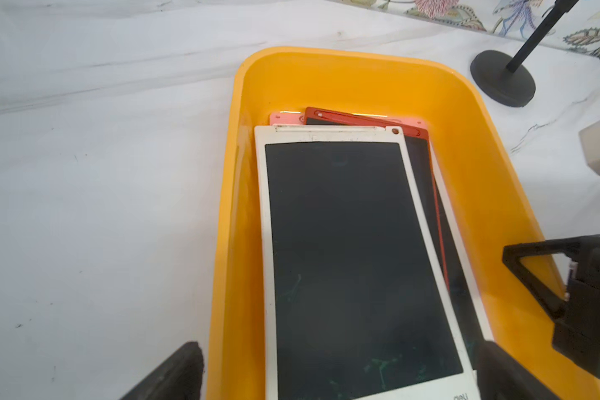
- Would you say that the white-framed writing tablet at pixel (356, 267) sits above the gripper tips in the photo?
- Yes.
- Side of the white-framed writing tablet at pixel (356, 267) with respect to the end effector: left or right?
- Right, I think.
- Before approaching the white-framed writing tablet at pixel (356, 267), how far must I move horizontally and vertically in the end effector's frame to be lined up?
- Go 1.3 cm right and 6.6 cm down.
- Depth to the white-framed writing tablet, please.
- Close to 23.6 cm.
